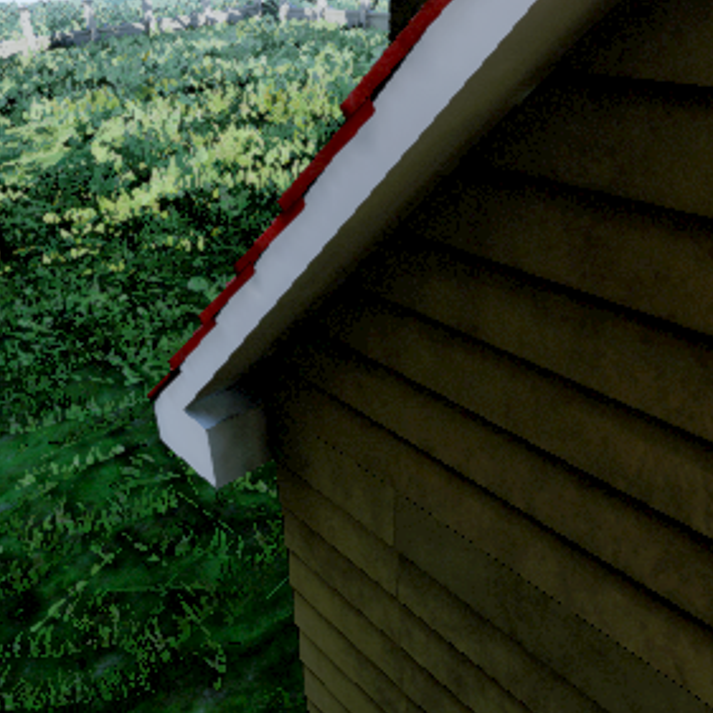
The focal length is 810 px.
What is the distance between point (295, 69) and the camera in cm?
2940

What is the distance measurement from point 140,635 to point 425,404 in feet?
16.9

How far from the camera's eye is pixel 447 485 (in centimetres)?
265

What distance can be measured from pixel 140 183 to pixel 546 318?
16914mm

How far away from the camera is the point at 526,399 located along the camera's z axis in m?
2.20

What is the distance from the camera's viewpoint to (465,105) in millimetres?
1676

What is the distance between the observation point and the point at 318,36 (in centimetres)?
3488

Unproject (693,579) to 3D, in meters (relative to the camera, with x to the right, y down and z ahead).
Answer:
(0.81, 0.53, 1.98)

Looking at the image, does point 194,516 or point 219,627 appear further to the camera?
point 194,516

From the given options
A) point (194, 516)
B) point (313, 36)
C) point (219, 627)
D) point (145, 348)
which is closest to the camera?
point (219, 627)

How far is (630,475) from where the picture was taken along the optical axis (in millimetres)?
2008

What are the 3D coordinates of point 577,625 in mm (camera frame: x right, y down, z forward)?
(628, 759, 2371)

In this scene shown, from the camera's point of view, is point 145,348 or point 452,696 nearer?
point 452,696

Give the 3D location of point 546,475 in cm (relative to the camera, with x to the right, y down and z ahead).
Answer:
(52, 32, 226)

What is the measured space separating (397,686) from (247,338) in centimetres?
166

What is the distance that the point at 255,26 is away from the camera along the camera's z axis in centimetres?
3795

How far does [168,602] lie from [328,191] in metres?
5.87

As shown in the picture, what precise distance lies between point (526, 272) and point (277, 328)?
1.08 m

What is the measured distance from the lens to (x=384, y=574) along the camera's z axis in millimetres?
3145

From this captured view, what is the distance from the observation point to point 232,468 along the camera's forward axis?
3.45m

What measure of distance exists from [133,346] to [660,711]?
32.2 feet

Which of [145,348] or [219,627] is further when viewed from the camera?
[145,348]

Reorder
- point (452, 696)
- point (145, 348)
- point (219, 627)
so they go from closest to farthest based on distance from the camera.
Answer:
point (452, 696) < point (219, 627) < point (145, 348)
